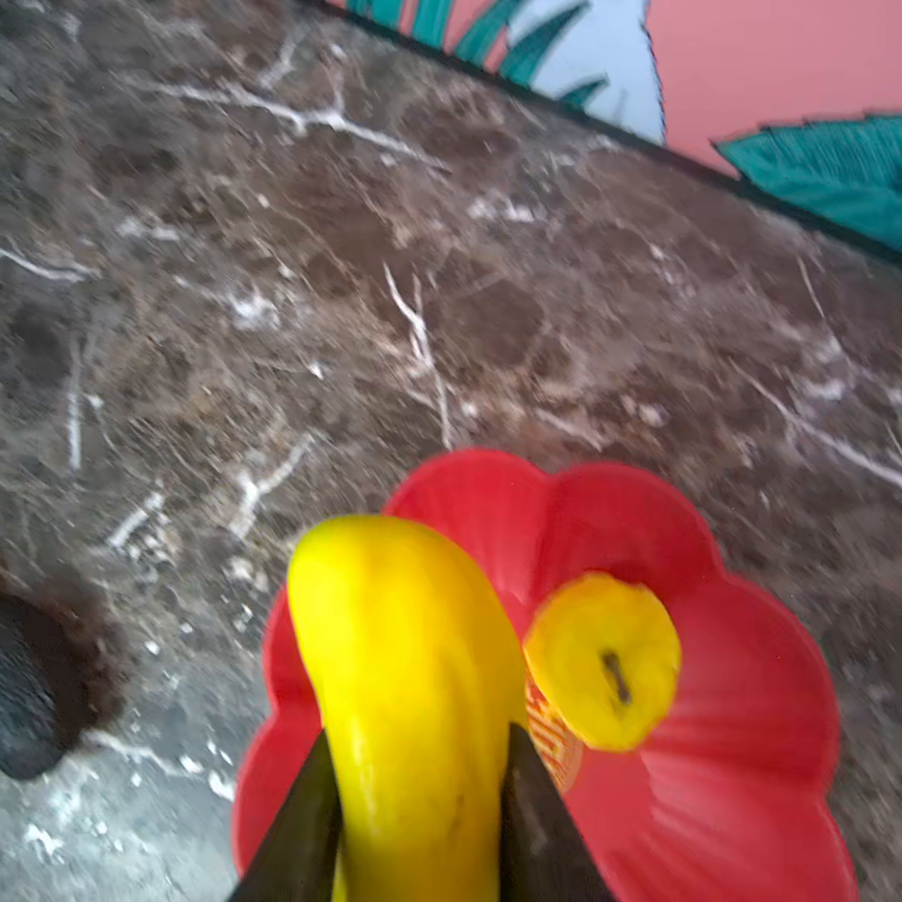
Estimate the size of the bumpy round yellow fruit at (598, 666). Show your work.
Physical size ~ 6.1 cm
Edge pixels: (556, 709), (661, 604)
Size in the image = sqrt((661 - 556)**2 + (709 - 604)**2) = 148 px
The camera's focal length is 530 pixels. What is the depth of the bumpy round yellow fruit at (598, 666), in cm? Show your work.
Distance = focal length * physical size / size in the image = 530 * 6.1 / 148 = 21.8 cm
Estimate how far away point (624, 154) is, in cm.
38.2
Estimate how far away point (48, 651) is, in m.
0.259
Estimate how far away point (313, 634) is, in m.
0.081
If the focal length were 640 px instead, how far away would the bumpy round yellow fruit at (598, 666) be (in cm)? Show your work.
Distance = focal length * physical size / size in the image = 640 * 6.1 / 148 = 26.4 cm
